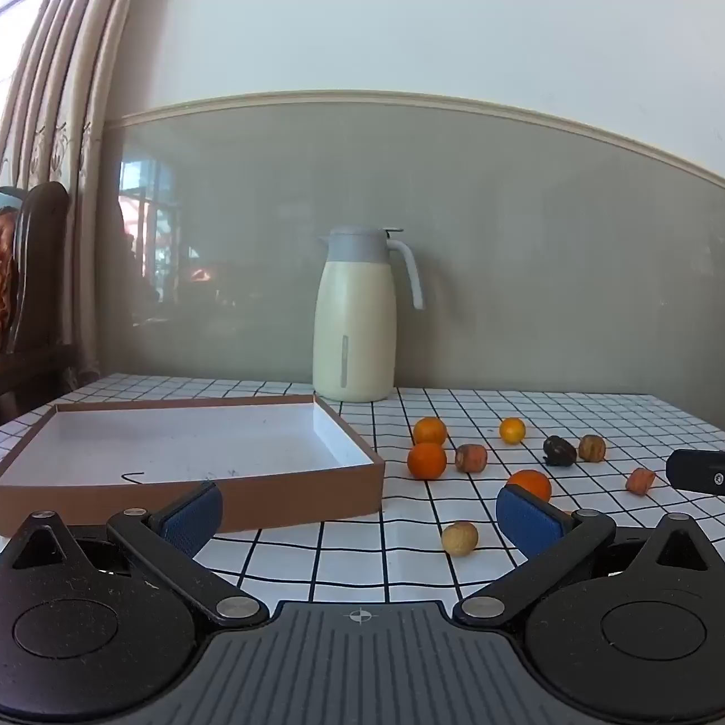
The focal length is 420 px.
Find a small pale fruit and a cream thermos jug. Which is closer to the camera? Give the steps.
Small pale fruit: pixel (459, 538), depth ≈ 27.8 cm
Cream thermos jug: pixel (356, 319), depth ≈ 62.4 cm
Compare the depths: 27.8 < 62.4
Closer to the camera: small pale fruit
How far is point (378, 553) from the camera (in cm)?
28.6
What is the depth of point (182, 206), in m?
0.717
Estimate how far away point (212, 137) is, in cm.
68.4
